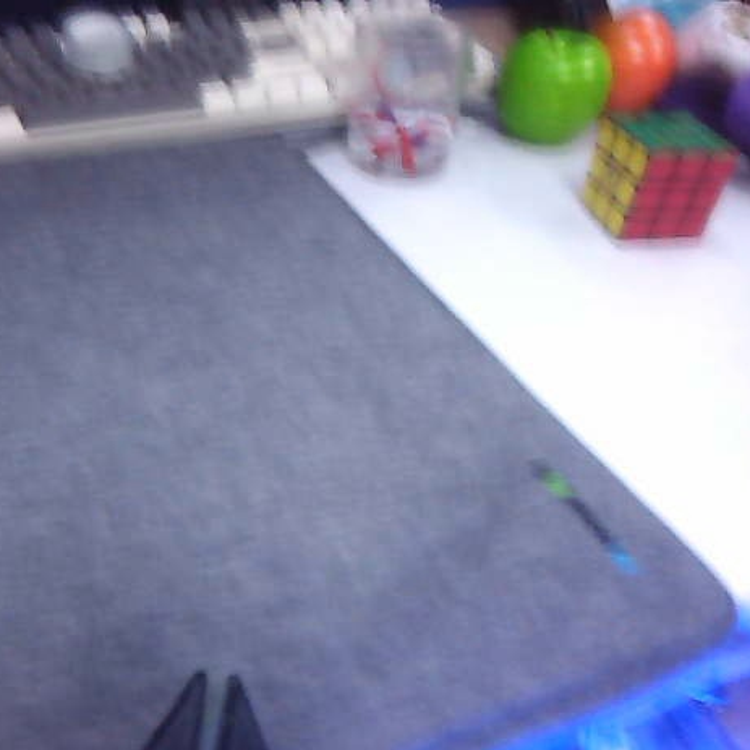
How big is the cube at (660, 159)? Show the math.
True size ~ 7.7 cm
Opposite edges: (660, 112), (660, 237)
Size in pixels = 237 - 112 = 125 px
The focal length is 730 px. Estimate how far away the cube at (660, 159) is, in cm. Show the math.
Depth = focal length * true size / size in pixels = 730 * 7.7 / 125 = 45.0 cm
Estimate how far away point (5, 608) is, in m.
0.22
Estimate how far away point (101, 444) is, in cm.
27.4
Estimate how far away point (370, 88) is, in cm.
48.6
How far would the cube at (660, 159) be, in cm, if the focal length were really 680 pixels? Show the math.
Depth = focal length * true size / size in pixels = 680 * 7.7 / 125 = 41.9 cm
